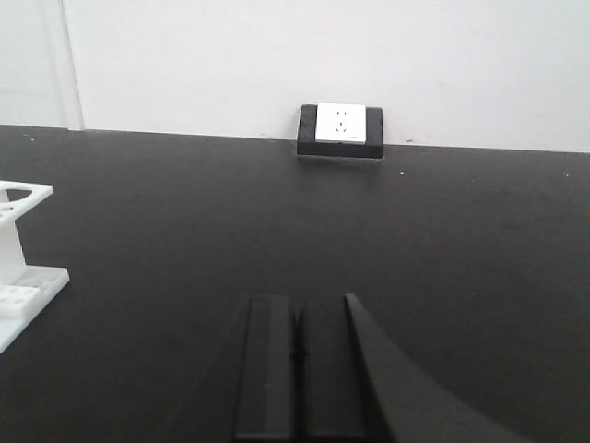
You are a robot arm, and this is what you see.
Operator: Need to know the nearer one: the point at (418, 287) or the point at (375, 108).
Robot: Pretty sure it's the point at (418, 287).
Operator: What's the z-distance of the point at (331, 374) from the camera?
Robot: 8.6 cm from the camera.
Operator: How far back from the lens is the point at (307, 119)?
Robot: Maybe 80.4 cm.
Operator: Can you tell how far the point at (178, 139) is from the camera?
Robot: Estimated at 81.3 cm.
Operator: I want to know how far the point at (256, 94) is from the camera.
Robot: Its depth is about 84.2 cm.
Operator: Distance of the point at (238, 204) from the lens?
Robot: Maybe 58.2 cm.
